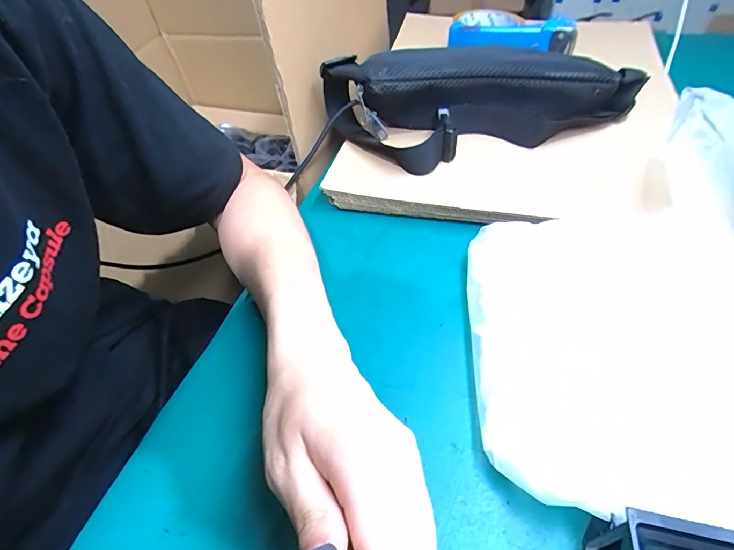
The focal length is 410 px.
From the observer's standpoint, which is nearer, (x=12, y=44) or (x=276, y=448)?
(x=276, y=448)

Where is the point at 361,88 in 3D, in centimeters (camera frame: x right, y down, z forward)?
(-0.6, -19.7, 43.2)

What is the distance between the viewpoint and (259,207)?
1.134ft

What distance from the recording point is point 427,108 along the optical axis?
45.9 cm

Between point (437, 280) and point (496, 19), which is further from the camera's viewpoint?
point (496, 19)

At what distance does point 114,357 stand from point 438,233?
324 millimetres

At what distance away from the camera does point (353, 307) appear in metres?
0.36

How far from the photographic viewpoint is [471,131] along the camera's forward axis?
1.560ft

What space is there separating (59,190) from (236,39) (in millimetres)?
636

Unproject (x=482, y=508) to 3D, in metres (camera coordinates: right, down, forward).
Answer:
(0.071, 0.144, 0.252)

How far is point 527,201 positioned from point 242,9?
604 millimetres

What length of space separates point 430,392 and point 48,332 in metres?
0.26

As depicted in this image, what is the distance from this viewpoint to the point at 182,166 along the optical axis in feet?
1.04

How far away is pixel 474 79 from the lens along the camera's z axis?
43.4 cm

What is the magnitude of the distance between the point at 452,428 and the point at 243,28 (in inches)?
30.37

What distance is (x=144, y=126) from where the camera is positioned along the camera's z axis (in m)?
0.29

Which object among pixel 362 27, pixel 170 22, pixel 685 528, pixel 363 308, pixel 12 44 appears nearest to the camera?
pixel 685 528

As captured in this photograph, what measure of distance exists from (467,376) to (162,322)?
0.33m

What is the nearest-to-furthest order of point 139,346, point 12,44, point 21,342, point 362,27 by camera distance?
point 12,44 < point 21,342 < point 139,346 < point 362,27

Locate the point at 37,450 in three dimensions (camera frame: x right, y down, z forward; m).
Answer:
(-0.221, 0.118, 0.275)

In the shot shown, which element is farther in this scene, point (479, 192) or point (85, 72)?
point (479, 192)

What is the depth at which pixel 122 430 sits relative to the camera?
0.36m

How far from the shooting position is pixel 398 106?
0.46 metres
